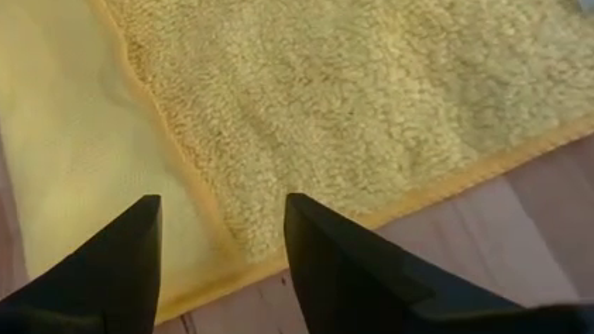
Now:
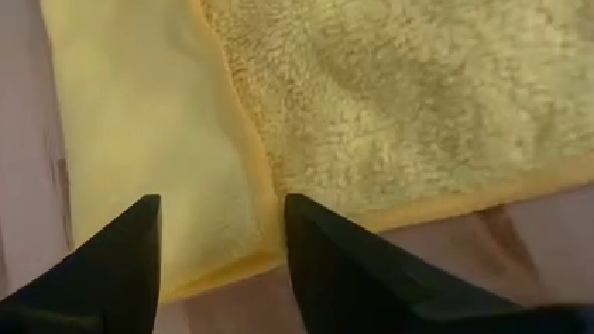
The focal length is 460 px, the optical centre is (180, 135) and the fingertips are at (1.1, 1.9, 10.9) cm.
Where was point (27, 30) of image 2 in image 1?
out of view
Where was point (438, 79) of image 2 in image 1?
[336, 124]
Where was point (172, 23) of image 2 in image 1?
[107, 81]
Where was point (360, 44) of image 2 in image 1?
[276, 100]
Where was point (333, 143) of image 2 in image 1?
[261, 188]
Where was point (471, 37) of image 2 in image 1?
[355, 91]
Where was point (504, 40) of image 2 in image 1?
[378, 91]
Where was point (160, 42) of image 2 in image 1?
[97, 98]
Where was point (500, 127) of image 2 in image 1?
[384, 157]
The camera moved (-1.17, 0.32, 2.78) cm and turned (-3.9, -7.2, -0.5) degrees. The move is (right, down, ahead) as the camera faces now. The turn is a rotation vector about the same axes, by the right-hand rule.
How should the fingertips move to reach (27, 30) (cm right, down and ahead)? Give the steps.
In image 1: out of view, so can't triangulate
Estimated depth ≈ 20.2 cm
Right of the camera = (x - centre x) * depth / focal length = (27 - 180) * 20.2 / 460 = -6.7 cm
Down from the camera = (y - centre y) * depth / focal length = (30 - 135) * 20.2 / 460 = -4.6 cm
Offset = (right, down, depth) - fingertips = (-6.7, -4.6, 20.2) - (1.1, 1.9, 10.9) = (-7.8, -6.5, 9.3) cm
Between the fingers? no
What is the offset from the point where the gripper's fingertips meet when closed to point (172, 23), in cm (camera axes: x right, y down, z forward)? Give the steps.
In image 1: (107, 81)
Lens distortion: small
Corrected for the turn = (107, 81) rotated by (3.9, 7.2, 0.5) degrees = (166, 49)
Shift in y = 49 - 23 = 26 px
Pixels from centre = 49 - 135 = -86 px
Depth = (focal length * move down - pixels from centre * move ahead) / shift = (460 * 0.32 - (-86) * 2.78) / 26 = (147.2 - (-239.08)) / 26 = 386.28 / 26 = 14.9 cm
Right of the camera = (x - centre x) * depth / focal length = (172 - 180) * 14.9 / 460 = -0.3 cm
Down from the camera = (y - centre y) * depth / focal length = (23 - 135) * 14.9 / 460 = -3.6 cm
Offset = (right, down, depth) - fingertips = (-0.3, -3.6, 14.9) - (1.1, 1.9, 10.9) = (-1.4, -5.5, 4.0) cm
Between the fingers? no
